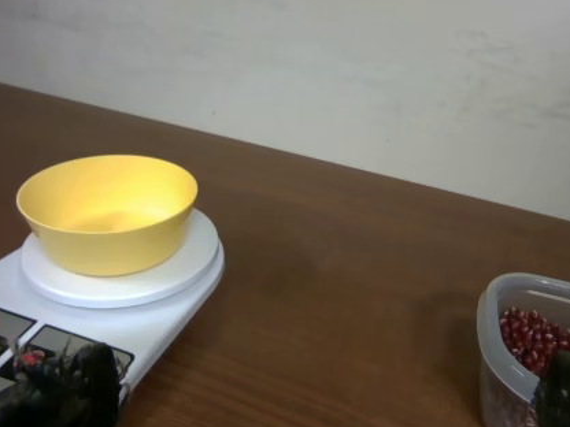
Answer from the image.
If this photo were cut into a left photo and a right photo, which one, left or right, would the scale at <39, 305> mostly fit into? Answer: Left.
Which half of the photo could be discarded by mistake without losing the part of the scale at <39, 305>, right or left? Answer: Right.
